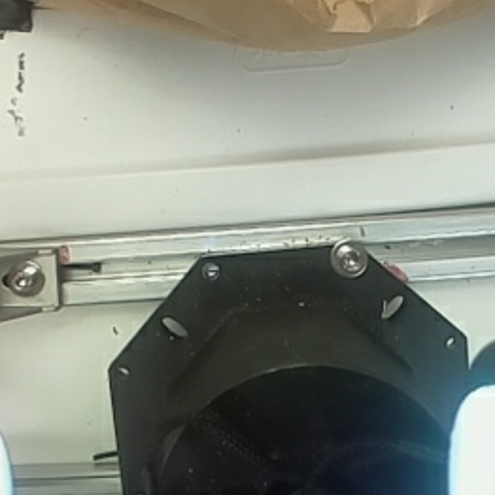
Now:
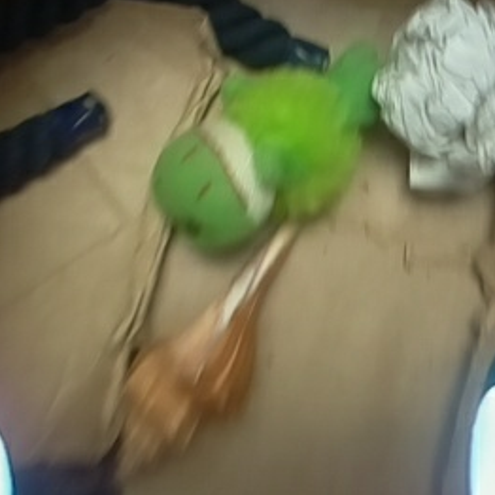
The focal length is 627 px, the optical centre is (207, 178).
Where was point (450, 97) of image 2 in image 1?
out of view
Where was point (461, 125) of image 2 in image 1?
out of view
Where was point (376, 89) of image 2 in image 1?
out of view
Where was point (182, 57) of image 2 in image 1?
out of view
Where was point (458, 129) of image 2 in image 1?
out of view
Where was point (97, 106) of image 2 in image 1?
out of view
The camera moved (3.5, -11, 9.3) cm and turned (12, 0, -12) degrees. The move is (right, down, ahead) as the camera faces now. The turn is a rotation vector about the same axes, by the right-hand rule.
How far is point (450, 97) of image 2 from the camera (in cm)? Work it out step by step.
Match in image 1: out of view, so can't triangulate
Depth by eye ≈ 15.7 cm
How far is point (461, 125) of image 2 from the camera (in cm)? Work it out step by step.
Match in image 1: out of view, so can't triangulate
Depth by eye ≈ 16.0 cm
